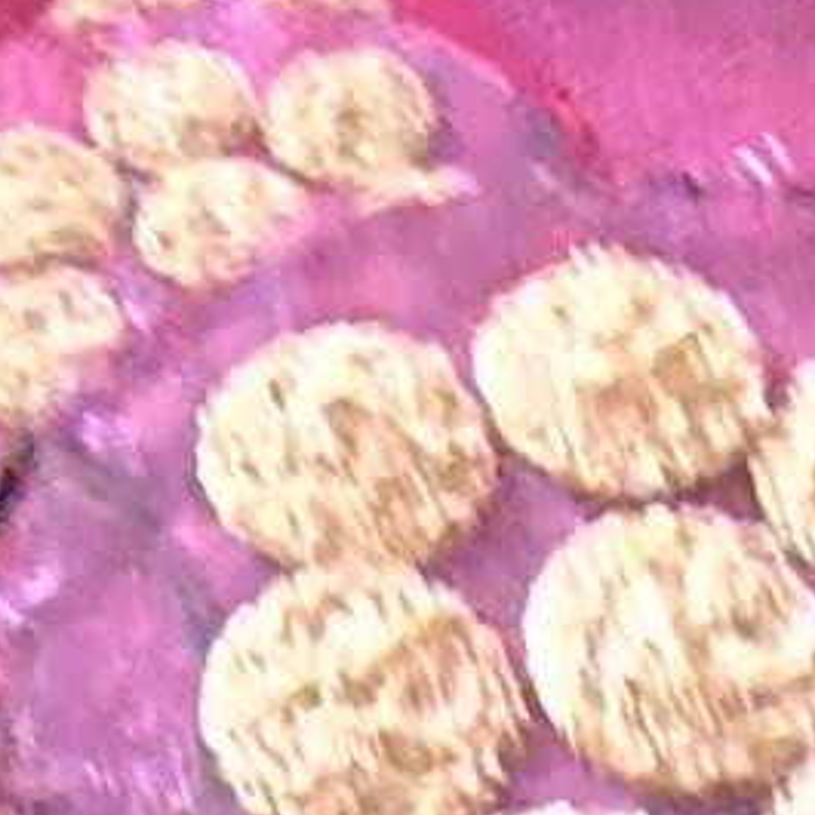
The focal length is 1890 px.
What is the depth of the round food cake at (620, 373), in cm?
53.4
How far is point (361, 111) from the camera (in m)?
0.871
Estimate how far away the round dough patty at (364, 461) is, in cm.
52.1
